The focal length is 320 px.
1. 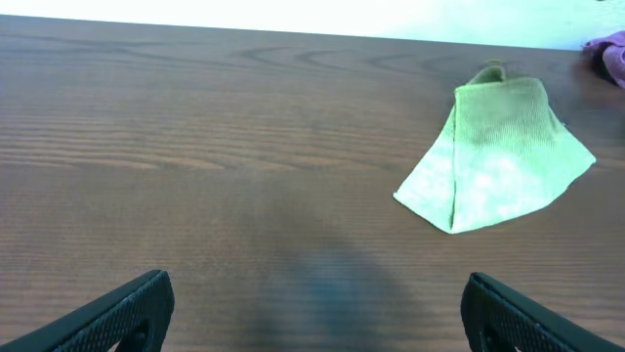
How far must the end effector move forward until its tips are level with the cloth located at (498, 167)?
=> I'd say 25.1 cm.
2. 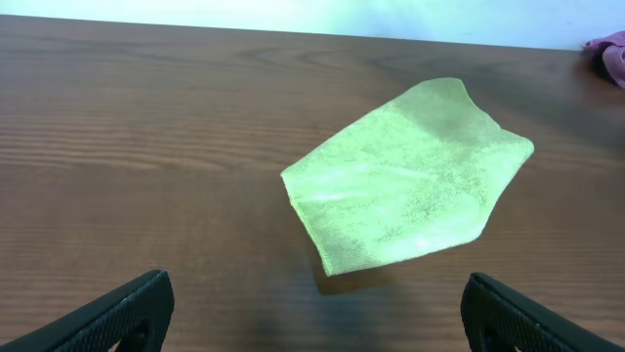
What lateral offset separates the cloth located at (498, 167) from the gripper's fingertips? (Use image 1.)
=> 20.6 cm to the right to line up with the cloth located at (498, 167).
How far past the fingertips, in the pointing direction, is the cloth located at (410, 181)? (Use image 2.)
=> The cloth located at (410, 181): 21.6 cm.
